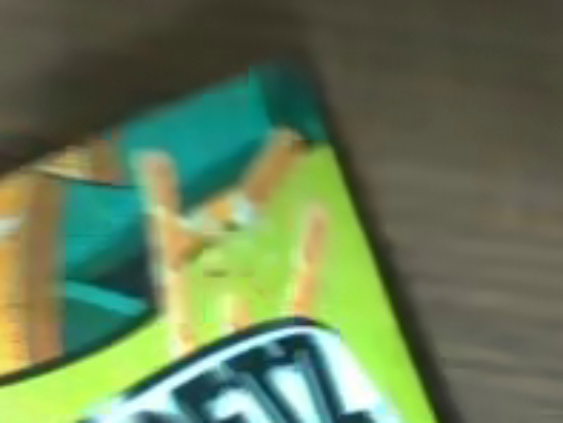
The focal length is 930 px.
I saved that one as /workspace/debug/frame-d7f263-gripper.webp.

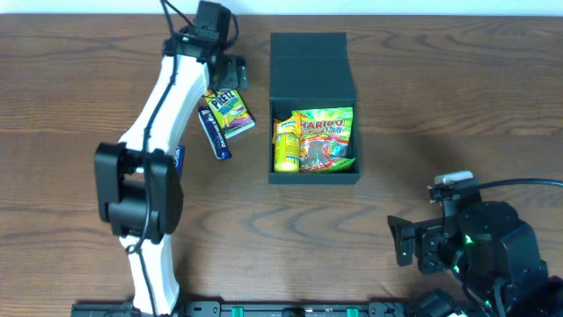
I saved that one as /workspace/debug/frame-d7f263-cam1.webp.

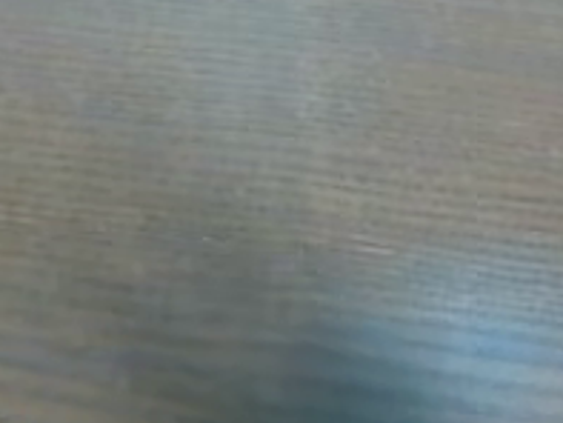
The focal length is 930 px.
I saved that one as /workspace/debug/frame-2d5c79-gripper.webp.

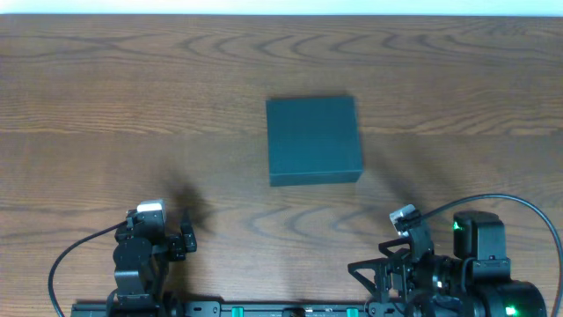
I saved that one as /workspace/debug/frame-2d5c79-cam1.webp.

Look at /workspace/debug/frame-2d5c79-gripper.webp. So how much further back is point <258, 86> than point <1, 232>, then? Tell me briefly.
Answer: The difference in camera distance, point <258, 86> minus point <1, 232>, is 35 millimetres.
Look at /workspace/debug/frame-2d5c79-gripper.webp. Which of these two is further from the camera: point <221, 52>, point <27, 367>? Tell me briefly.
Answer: Looking at point <221, 52> and point <27, 367>, the one further back is point <221, 52>.
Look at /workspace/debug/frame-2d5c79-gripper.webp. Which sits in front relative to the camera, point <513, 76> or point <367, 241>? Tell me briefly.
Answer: Between point <513, 76> and point <367, 241>, the one closer to the camera is point <367, 241>.
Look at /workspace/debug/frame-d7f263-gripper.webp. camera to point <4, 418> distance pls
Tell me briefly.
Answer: The distance between the lens and point <4, 418> is 166 millimetres.
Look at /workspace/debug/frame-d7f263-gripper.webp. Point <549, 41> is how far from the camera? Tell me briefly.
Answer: The camera is separated from point <549, 41> by 203 millimetres.
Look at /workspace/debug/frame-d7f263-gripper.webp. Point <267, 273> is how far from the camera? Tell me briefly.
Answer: The z-distance from the camera to point <267, 273> is 168 millimetres.
